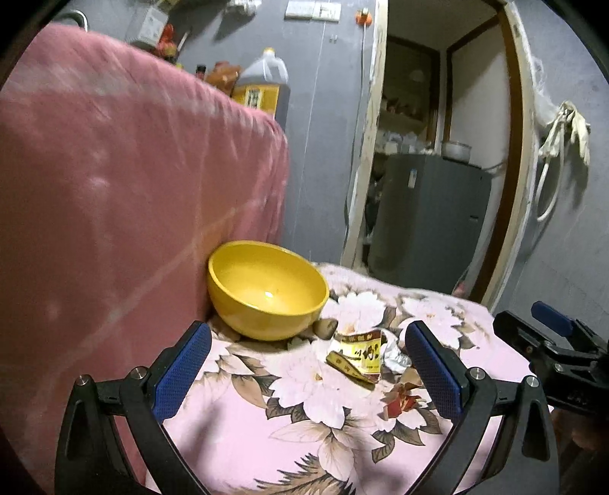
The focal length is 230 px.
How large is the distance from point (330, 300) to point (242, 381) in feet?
0.558

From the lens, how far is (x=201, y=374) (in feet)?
0.579

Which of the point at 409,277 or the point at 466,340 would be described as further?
the point at 409,277

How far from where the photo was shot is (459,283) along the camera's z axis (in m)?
1.148

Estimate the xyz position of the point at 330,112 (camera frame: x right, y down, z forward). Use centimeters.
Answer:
(7.1, -41.1, 57.2)

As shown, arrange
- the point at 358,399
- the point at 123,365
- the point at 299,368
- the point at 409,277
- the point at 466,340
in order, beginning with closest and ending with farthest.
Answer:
the point at 123,365 → the point at 358,399 → the point at 299,368 → the point at 466,340 → the point at 409,277

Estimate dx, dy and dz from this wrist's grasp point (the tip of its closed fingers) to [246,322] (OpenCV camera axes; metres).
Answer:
(-0.055, 0.027, 0.076)

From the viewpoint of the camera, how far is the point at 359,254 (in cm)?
169.1

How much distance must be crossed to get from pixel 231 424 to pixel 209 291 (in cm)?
13.2

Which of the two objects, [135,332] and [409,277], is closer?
[135,332]

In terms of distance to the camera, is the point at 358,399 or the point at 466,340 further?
the point at 466,340

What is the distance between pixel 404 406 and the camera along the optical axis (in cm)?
17.4

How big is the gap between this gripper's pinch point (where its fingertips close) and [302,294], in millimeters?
174

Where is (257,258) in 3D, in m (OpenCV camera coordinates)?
(-0.066, 0.003, 0.311)

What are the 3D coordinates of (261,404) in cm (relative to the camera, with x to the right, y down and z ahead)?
(-3.7, 12.2, 16.2)

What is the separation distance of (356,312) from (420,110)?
6.744 ft

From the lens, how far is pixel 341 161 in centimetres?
62.8

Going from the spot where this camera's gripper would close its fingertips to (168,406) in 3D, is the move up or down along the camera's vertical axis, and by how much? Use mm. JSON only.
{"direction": "down", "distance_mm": 19}

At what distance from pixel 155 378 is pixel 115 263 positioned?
2.34 inches

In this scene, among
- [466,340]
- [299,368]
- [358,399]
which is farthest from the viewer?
[466,340]

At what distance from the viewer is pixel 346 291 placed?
13.02 inches

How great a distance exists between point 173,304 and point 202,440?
0.358ft

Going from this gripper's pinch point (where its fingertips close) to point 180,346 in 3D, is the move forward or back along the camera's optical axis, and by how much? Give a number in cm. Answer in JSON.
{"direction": "back", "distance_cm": 5.0}

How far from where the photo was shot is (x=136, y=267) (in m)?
0.102

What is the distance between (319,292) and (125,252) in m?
0.220

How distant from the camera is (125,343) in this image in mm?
97

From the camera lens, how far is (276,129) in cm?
35.2
